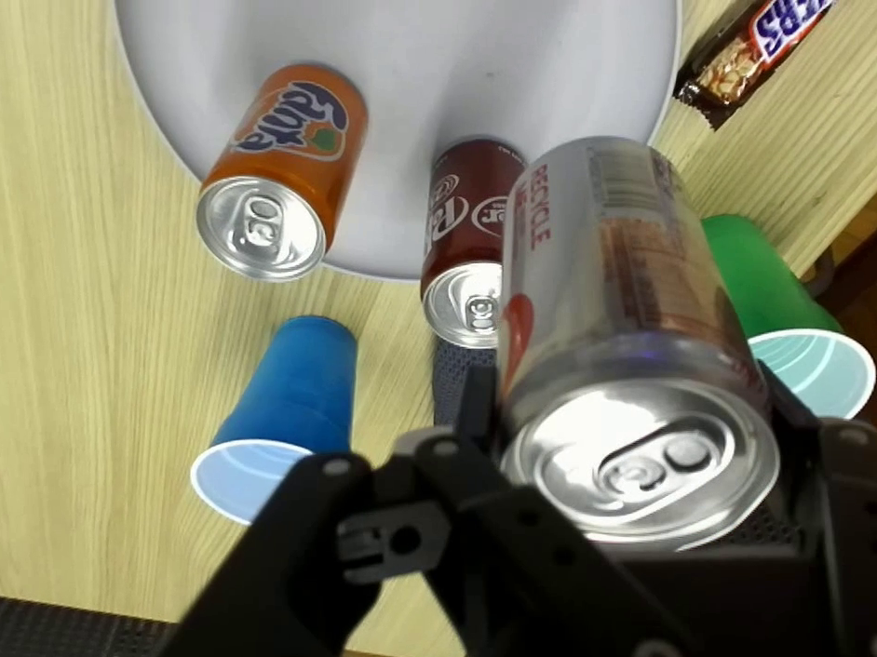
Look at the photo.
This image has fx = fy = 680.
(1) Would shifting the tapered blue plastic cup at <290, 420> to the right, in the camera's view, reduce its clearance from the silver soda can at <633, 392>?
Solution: yes
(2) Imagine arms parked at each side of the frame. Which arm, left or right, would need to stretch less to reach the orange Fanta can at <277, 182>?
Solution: left
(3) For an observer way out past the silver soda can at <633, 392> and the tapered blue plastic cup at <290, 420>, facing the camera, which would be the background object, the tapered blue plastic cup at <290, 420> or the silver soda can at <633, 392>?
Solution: the silver soda can
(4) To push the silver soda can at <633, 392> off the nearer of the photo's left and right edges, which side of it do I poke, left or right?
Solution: left
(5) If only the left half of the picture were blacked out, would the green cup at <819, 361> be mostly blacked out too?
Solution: no
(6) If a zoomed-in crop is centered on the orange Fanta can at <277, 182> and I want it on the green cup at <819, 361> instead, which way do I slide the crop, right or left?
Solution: right
